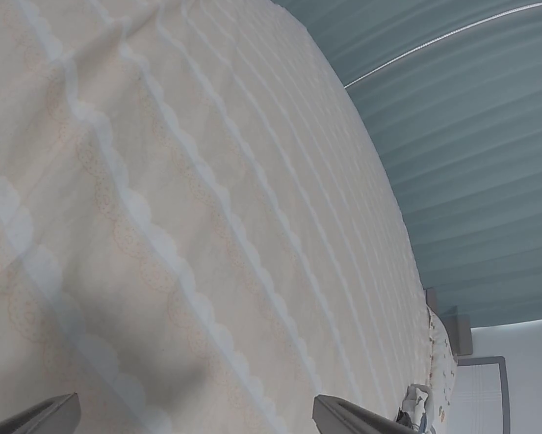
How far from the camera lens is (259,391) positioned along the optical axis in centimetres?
18.3

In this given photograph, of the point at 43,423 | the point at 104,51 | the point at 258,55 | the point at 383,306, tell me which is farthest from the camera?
the point at 383,306

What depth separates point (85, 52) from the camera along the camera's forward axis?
6.00 inches

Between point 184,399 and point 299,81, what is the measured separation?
23.89 inches

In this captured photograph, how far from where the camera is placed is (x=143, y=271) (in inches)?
5.45

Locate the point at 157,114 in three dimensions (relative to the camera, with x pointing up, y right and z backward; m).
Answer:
(0.087, -0.087, -0.192)

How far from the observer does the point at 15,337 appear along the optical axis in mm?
67

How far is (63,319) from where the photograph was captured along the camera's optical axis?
3.52 inches

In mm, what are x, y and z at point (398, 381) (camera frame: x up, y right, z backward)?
(-390, 357, -565)

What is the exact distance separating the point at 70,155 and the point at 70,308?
0.092 meters

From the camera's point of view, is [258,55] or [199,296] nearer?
[199,296]

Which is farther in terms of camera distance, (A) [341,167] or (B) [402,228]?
(B) [402,228]

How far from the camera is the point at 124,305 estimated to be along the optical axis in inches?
4.73

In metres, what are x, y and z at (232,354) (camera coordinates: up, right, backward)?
(-0.103, -0.026, -0.173)

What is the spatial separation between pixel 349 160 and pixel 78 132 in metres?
0.597

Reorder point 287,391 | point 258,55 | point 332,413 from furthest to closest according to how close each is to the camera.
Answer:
point 258,55 → point 287,391 → point 332,413

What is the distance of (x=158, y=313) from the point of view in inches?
5.35

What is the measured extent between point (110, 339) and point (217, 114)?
0.232 metres

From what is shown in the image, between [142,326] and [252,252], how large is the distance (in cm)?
12.3

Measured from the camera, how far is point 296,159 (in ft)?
1.226

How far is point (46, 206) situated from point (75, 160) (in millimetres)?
37

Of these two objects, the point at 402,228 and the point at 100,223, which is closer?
the point at 100,223

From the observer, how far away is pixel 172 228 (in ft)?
0.551
